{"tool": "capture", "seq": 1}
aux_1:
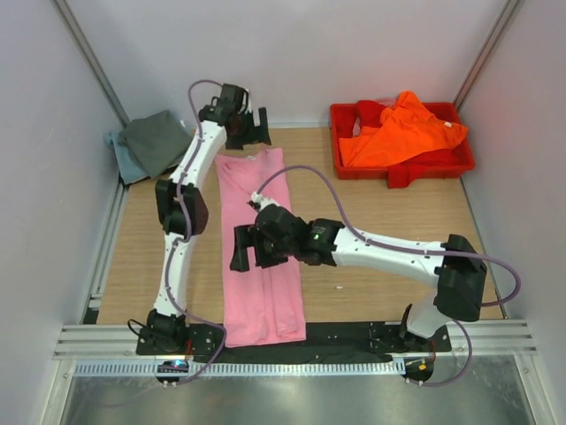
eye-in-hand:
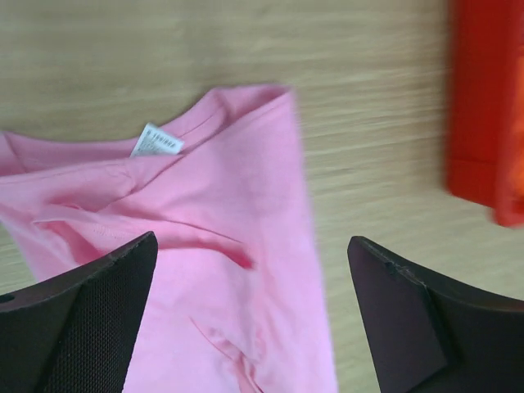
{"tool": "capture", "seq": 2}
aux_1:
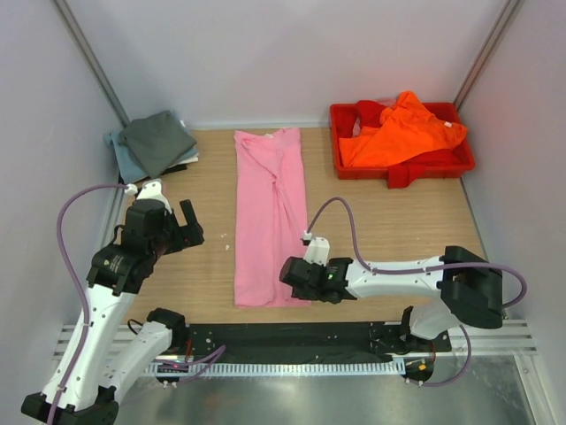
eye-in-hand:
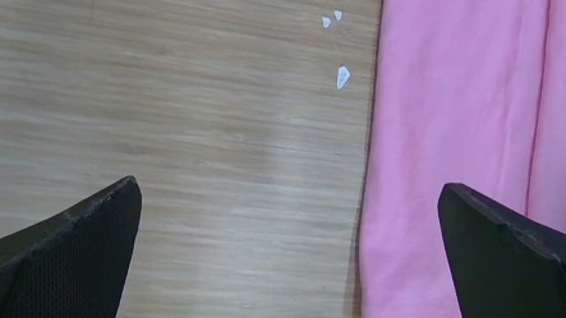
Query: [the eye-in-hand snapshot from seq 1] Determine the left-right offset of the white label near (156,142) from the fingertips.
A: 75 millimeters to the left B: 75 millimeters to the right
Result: A
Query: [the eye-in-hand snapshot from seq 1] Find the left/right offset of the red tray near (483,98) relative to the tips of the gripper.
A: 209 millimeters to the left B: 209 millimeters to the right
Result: B
